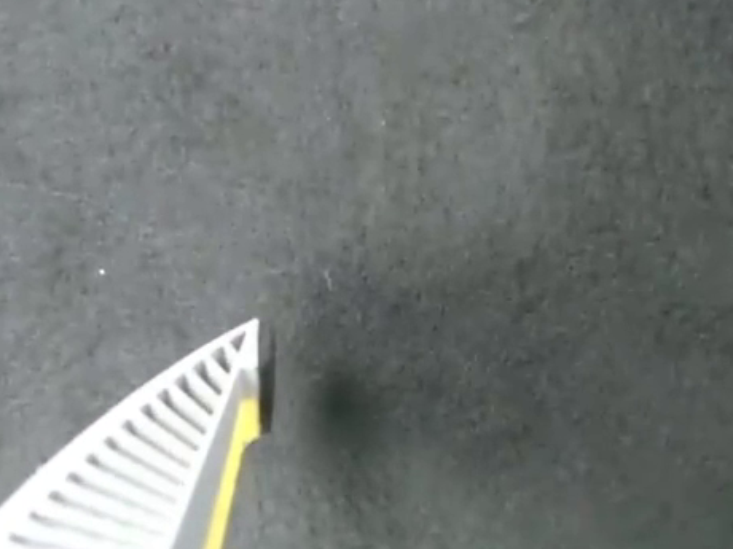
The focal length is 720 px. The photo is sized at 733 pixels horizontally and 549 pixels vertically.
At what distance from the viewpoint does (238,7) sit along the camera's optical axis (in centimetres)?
14.3

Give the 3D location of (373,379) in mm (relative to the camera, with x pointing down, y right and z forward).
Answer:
(20, 1, 142)

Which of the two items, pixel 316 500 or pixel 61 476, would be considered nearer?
pixel 61 476

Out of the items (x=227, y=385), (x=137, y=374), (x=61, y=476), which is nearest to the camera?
(x=61, y=476)

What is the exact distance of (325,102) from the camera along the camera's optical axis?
0.471ft

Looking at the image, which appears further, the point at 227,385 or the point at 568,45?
the point at 568,45

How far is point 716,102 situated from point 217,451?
115mm

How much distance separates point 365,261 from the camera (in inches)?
5.63

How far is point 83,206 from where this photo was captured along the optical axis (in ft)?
0.465

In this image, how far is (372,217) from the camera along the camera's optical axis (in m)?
0.143

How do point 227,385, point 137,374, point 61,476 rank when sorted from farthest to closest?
point 137,374
point 227,385
point 61,476

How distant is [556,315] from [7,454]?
0.111 m

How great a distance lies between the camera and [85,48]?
14.2cm

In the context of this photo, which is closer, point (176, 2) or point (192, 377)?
point (192, 377)

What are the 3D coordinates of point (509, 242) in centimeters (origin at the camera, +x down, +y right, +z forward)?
(-0.6, 2.8, 14.4)

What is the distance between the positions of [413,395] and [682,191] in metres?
0.065

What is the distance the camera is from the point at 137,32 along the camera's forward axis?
0.143 m

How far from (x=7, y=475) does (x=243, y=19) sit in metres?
0.102

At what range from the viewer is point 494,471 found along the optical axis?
143mm

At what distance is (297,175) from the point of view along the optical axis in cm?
14.3

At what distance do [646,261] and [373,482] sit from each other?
0.067 metres

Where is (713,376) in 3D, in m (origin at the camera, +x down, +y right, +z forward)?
(0.019, 0.065, 0.144)

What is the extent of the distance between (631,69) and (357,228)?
62 millimetres
